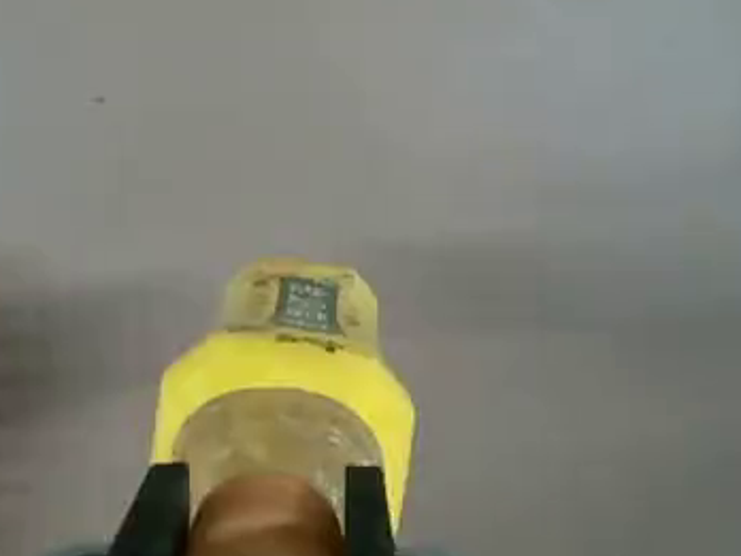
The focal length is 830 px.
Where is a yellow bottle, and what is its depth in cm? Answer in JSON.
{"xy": [288, 399], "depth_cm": 17.6}
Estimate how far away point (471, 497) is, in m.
0.546
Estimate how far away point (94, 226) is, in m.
0.513
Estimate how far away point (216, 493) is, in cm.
14.3
